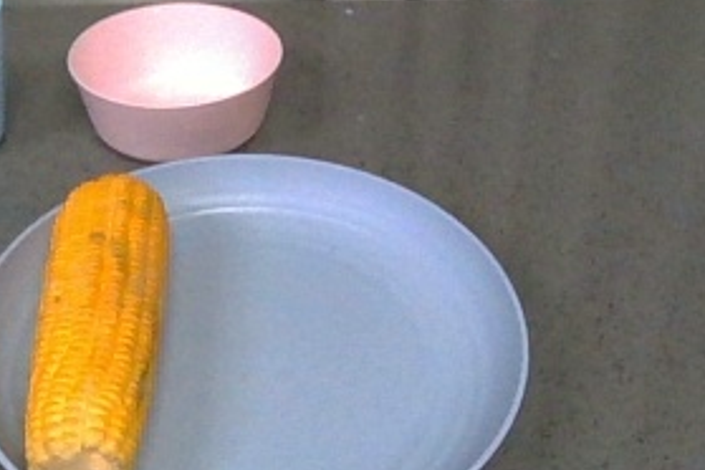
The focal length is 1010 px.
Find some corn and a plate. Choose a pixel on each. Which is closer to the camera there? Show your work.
Corn: at (97, 339), depth: about 36.9 cm
Plate: at (344, 334), depth: about 43.0 cm
Compare the depths: 36.9 < 43.0
Closer: corn
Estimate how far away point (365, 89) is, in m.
0.617
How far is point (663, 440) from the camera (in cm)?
38.7
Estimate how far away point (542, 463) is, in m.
0.378
